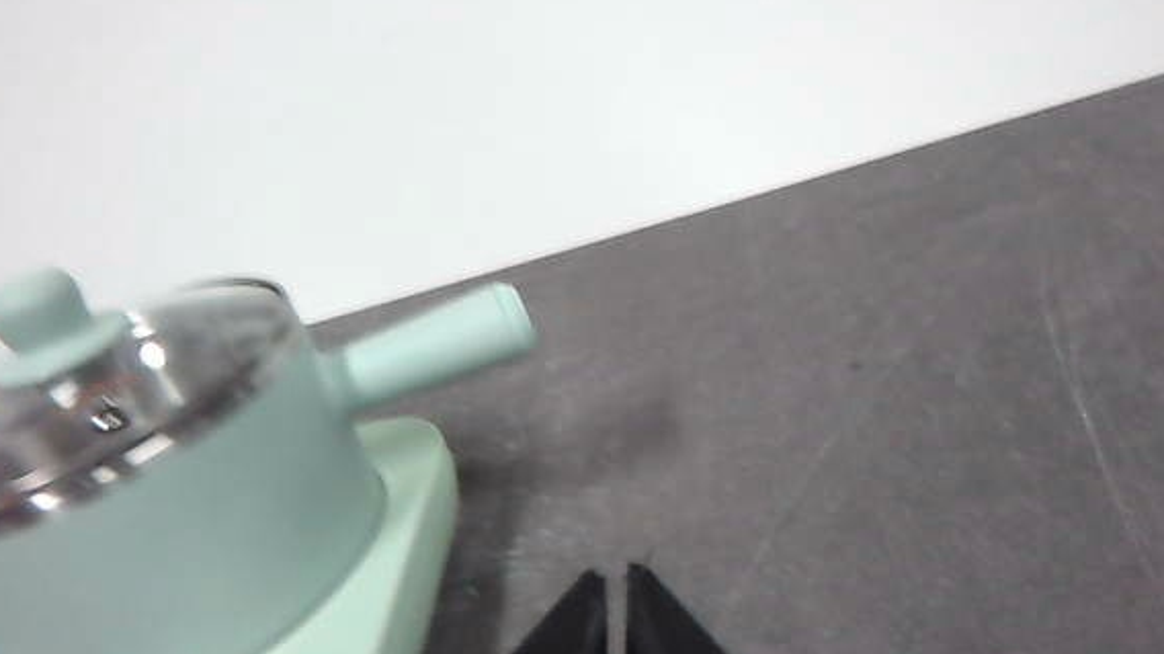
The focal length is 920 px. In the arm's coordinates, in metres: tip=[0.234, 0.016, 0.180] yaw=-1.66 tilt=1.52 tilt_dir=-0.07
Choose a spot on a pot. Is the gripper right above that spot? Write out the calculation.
Pot: pixel (154, 546)
Spot straight below the gripper: below the image
Gap right in the image ≈ -0.168 m
Gap up in the image ≈ 0.146 m
Image right, in the arm's axes = (cos(yaw), sin(yaw)) = (cos(-1.66), sin(-1.66)) = (-0.089, -0.996)
Image up, in the arm's axes = (-sin(yaw), cos(yaw)) = (0.996, -0.089)
Move = gap right * image right + gap up * image up = -0.168 * (-0.089, -0.996) + 0.146 * (0.996, -0.089) = (0.160, 0.154) m
Goal = tip + move = (0.234, 0.016) + (0.160, 0.154) = (0.394, 0.170) m
Length of the move = sqrt(0.160^2 + 0.154^2) = 0.222 m
Lined up (within 0.02 m)? 0.222 >= 0.02, so no
